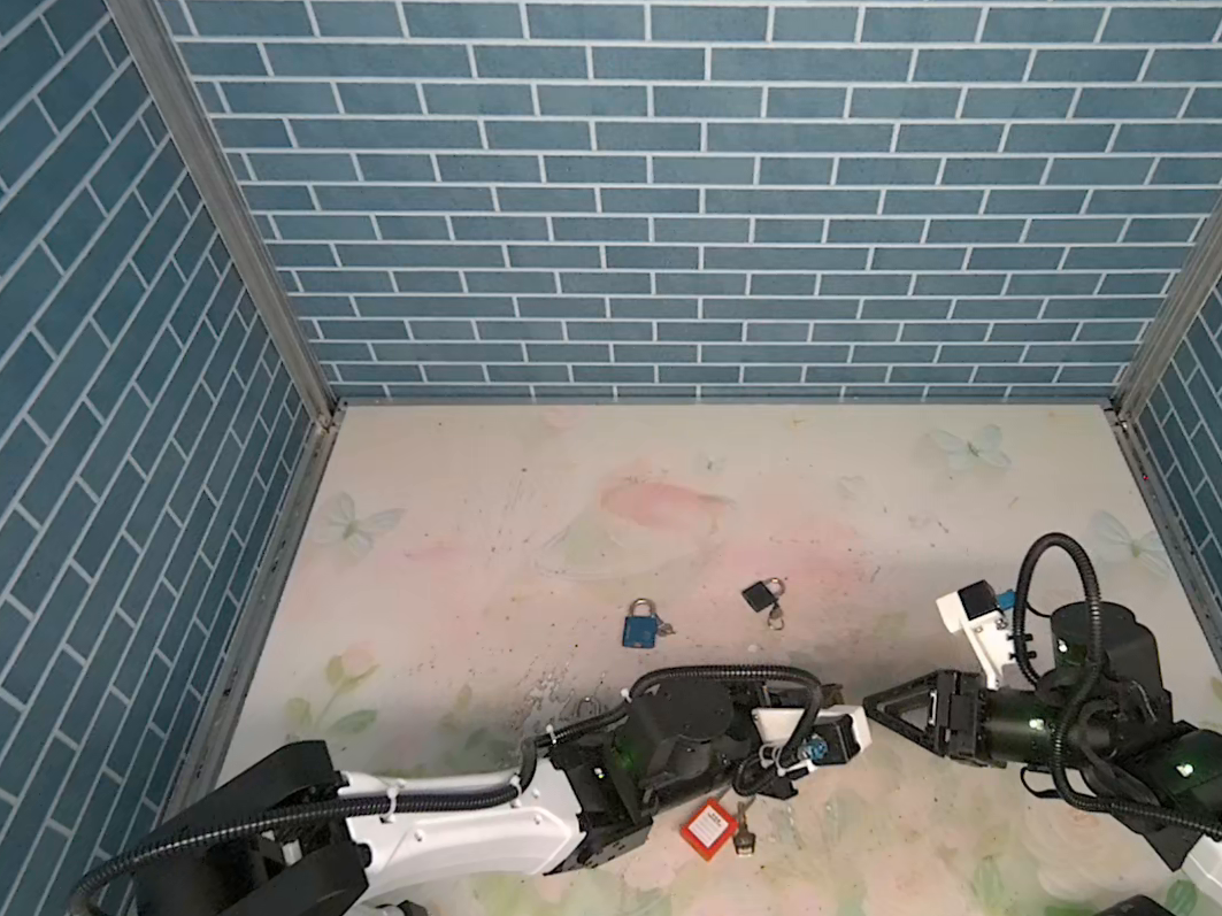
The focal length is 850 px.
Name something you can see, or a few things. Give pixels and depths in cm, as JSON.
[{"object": "red padlock", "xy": [709, 829], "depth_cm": 83.8}, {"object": "black padlock", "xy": [760, 595], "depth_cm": 101.9}, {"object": "blue padlock", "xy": [639, 628], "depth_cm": 98.6}]
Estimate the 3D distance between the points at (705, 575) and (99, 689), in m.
0.633
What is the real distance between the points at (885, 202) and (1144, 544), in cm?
54.9
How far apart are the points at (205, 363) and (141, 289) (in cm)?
12.8
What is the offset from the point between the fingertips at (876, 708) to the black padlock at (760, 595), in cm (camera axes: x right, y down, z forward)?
-8.0, -6.0, 28.1
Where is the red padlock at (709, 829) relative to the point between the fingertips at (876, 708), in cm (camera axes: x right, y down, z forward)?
-14.4, 14.7, 10.0
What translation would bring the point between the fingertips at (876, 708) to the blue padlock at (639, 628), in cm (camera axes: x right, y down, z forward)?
-22.3, -2.7, 24.8
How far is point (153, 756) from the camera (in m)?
0.890
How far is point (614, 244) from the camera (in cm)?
106.4
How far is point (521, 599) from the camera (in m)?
1.032
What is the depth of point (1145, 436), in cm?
126.3
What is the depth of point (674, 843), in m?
0.845
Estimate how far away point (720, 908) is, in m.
0.809
